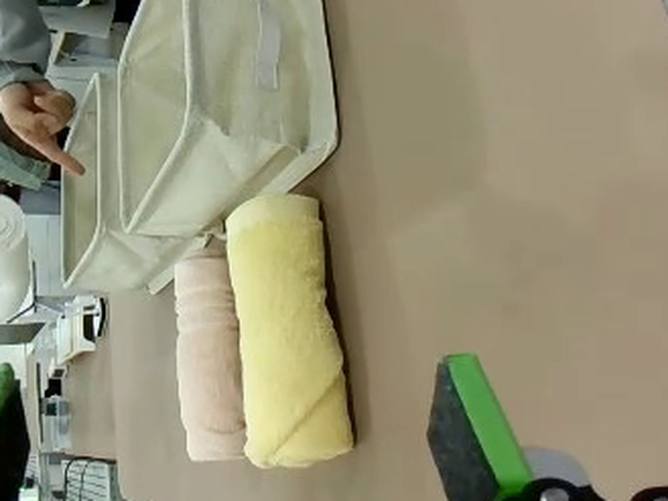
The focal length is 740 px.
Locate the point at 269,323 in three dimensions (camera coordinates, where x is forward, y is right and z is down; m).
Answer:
(0.561, -0.049, 0.056)

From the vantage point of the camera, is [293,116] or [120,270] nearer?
[293,116]

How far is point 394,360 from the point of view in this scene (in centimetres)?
52.1

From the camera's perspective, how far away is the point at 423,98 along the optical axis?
49.8cm

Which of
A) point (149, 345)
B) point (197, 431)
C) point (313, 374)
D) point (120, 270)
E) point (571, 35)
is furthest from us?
point (149, 345)

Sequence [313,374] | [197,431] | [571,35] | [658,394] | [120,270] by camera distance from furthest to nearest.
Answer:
1. [120,270]
2. [197,431]
3. [313,374]
4. [571,35]
5. [658,394]

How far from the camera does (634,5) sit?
1.106 feet

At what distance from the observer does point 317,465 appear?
0.61m

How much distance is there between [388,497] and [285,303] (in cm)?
16.7

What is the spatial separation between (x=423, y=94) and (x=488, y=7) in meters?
0.08

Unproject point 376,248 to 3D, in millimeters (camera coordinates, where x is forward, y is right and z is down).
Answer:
(548, 32, -1)

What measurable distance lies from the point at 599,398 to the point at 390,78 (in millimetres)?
286

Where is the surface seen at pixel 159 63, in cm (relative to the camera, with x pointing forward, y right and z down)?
(80.8, -19.9, -21.5)

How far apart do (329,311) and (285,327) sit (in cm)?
6.0

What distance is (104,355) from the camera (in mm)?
2243

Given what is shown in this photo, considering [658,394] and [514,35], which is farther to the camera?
[514,35]

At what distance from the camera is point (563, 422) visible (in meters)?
0.38

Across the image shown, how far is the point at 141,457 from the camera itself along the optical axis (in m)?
1.11

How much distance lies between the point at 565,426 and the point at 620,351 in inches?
2.16

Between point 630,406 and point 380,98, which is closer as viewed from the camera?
point 630,406

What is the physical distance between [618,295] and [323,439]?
0.27 metres

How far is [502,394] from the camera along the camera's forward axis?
42.0cm

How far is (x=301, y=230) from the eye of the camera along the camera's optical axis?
1.902 feet
